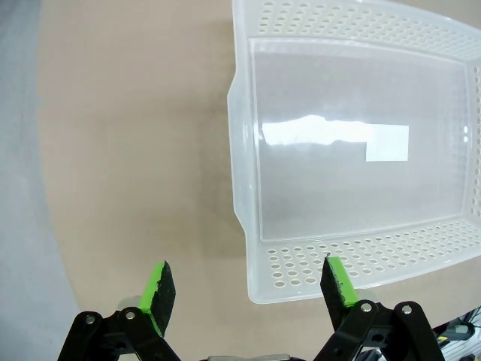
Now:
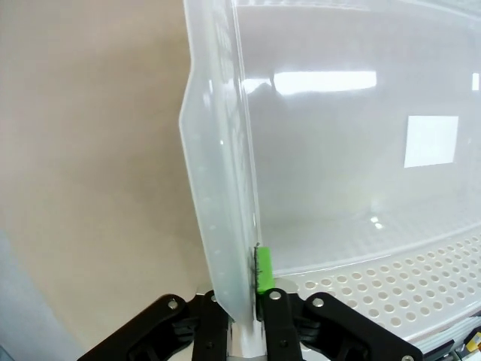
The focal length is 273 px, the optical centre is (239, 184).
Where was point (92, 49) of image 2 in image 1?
[158, 63]
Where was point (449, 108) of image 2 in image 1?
[400, 119]
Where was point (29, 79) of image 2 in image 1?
[105, 75]
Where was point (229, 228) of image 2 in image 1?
[247, 155]
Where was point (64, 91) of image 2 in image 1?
[132, 88]
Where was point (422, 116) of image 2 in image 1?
[377, 125]
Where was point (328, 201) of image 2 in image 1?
[309, 181]
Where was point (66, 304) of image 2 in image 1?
[88, 267]
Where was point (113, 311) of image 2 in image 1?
[131, 274]
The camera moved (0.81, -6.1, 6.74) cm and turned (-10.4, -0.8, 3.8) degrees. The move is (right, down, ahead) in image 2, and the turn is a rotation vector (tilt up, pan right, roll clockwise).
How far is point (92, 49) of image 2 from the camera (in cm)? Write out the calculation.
Match in image 1: (158, 63)
Lens distortion: too large to triangulate
Depth: about 12.8 cm
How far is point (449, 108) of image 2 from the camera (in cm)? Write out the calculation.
Match in image 1: (400, 119)
Lens distortion: too large to triangulate
Depth: about 14.5 cm
